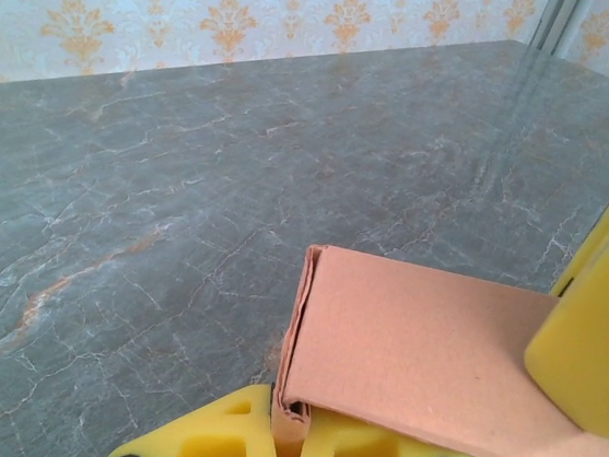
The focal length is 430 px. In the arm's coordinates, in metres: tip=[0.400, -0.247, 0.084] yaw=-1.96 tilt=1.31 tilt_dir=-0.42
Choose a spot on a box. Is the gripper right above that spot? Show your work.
Box: pixel (430, 350)
Spot straight below the gripper: (287, 410)
Gap right in the image ≈ 0.022 m
Gap up in the image ≈ -0.002 m
Image right, in the arm's axes = (cos(yaw), sin(yaw)) = (cos(-1.96), sin(-1.96)) = (-0.379, -0.925)
Image up, in the arm's axes = (-sin(yaw), cos(yaw)) = (0.925, -0.379)
Move = gap right * image right + gap up * image up = 0.022 * (-0.379, -0.925) + (-0.002) * (0.925, -0.379) = (-0.010, -0.020) m
Target = tip + move = (0.400, -0.247) + (-0.010, -0.020) = (0.390, -0.267) m
Distance to move = sqrt((-0.010)^2 + (-0.020)^2) = 0.022 m
Lined up (within 0.02 m)? 0.022 >= 0.02, so no
